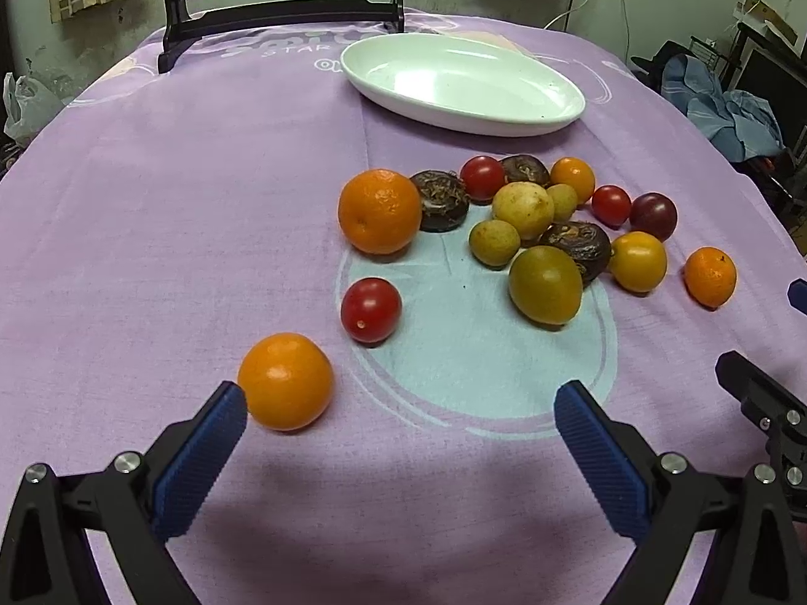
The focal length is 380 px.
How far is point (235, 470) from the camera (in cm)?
12.9
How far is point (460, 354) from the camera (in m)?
0.175
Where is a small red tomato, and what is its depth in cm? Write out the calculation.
Location: (370, 305)
Opposite edges: (371, 277), (371, 343)
Size in pixels = 343 - 277 = 66 px
True size ≈ 2.9 cm
Depth = focal length · true size / size in pixels = 380 · 2.9 / 66 = 16.7 cm
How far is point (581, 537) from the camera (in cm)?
11.7
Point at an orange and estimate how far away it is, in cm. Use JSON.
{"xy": [284, 377], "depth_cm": 12.7}
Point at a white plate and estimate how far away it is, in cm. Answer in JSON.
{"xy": [442, 80], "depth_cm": 37.1}
